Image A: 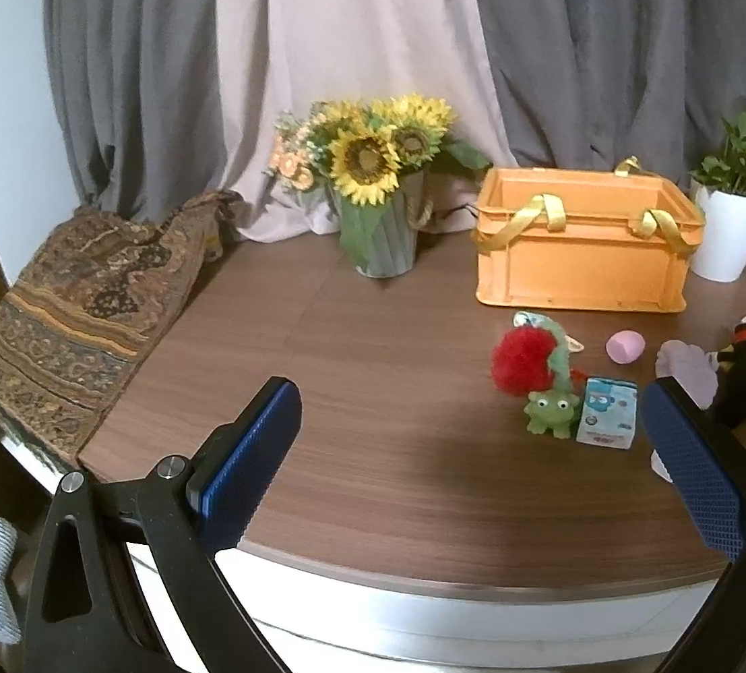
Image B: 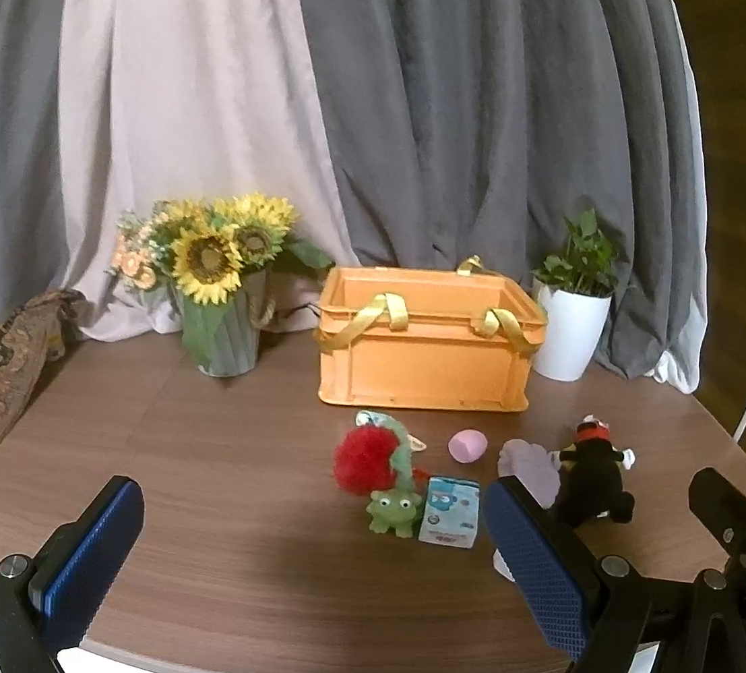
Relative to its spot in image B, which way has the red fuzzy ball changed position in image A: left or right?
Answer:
Right.
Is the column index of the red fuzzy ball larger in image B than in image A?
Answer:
No.
